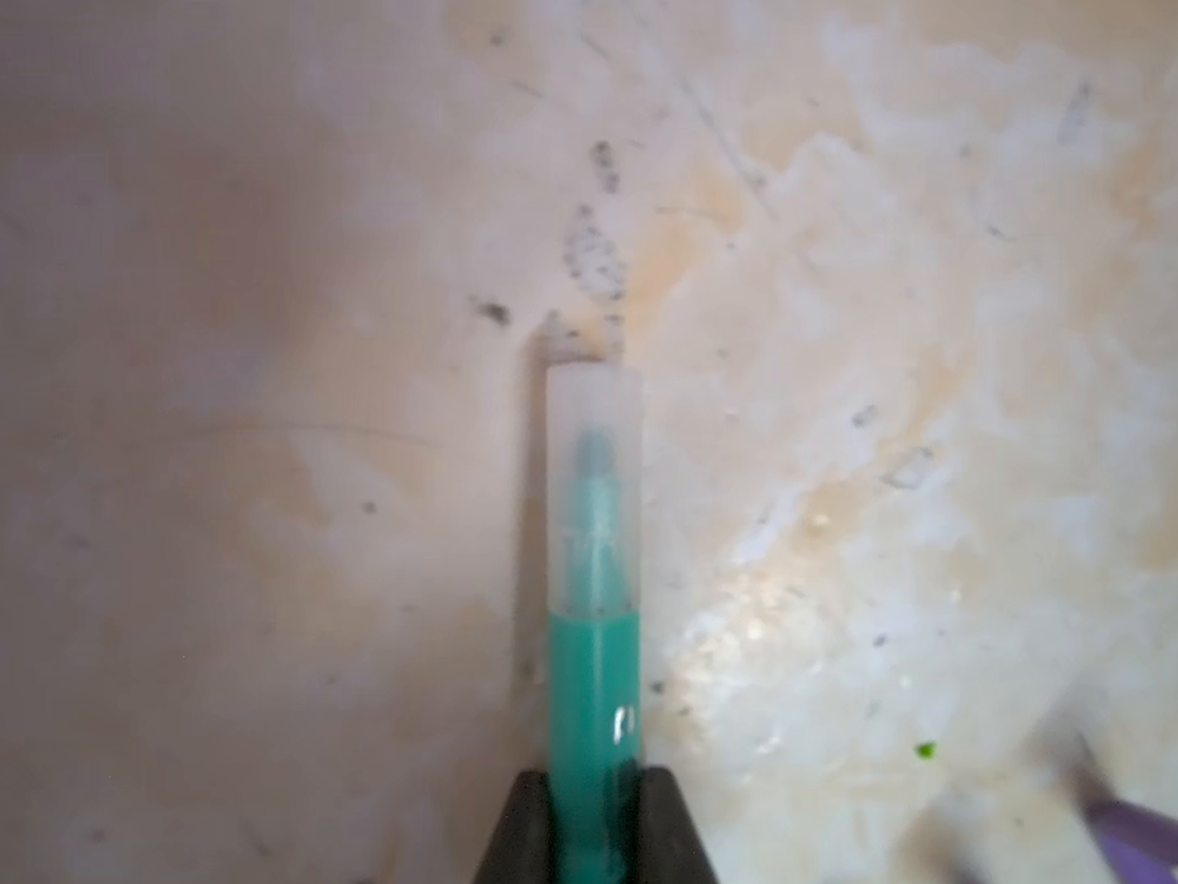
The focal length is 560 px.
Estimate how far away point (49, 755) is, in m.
0.088
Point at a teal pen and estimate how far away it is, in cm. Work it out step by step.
Pixel: (600, 783)
Opposite edges: (549, 675), (639, 675)
Apparent span = 639 - 549 = 90 px
Physical span ≈ 1.4 cm
Distance = focal length * physical span / apparent span = 560 * 1.4 / 90 = 8.7 cm
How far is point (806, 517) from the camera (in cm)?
10.0
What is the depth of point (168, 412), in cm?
8.7
